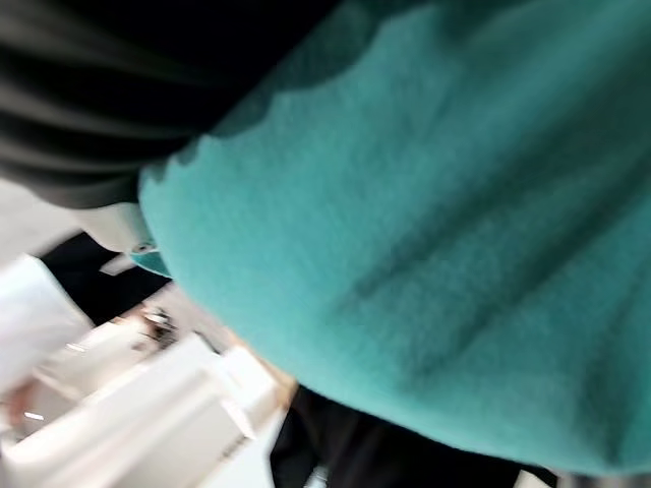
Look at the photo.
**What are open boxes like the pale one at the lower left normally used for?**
They are normally used for holding or storing things.

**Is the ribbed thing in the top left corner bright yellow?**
No, it's black or dark grey.

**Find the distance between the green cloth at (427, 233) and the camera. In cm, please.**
8.6 cm

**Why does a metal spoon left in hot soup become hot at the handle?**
Metal conducts heat well, so heat travels from the soup along the spoon to the handle.

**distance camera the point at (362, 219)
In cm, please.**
10.3 cm

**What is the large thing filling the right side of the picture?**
Teal fabric

